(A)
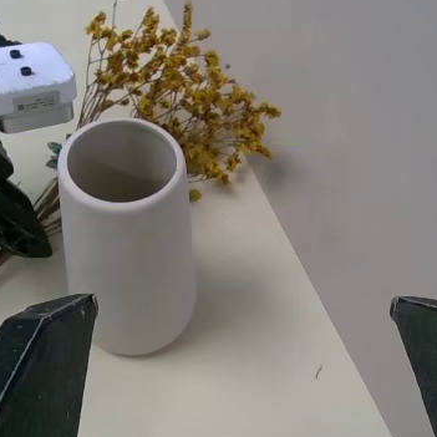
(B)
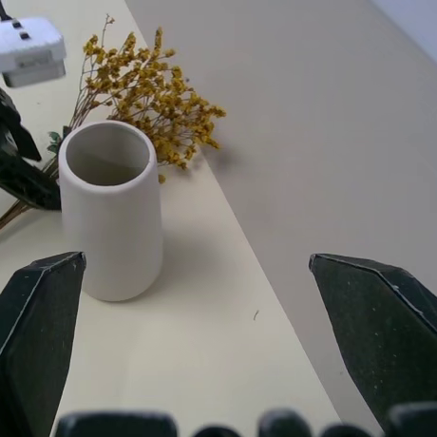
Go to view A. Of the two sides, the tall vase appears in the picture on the left.
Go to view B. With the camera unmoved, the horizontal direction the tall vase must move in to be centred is right.
